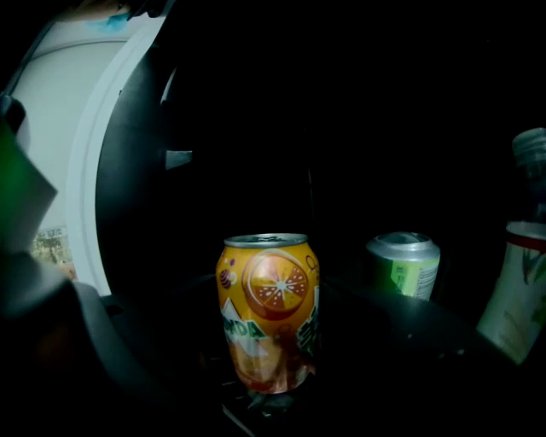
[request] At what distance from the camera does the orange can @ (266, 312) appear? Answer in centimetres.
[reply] 5.4 cm.
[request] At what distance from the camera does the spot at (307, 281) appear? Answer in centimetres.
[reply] 6.1 cm.
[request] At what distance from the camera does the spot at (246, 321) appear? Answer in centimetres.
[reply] 5.5 cm.
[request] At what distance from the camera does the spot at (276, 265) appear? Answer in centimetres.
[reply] 5.8 cm.
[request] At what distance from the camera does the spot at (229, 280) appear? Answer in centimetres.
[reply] 5.9 cm.
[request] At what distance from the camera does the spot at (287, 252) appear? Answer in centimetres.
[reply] 6.4 cm.
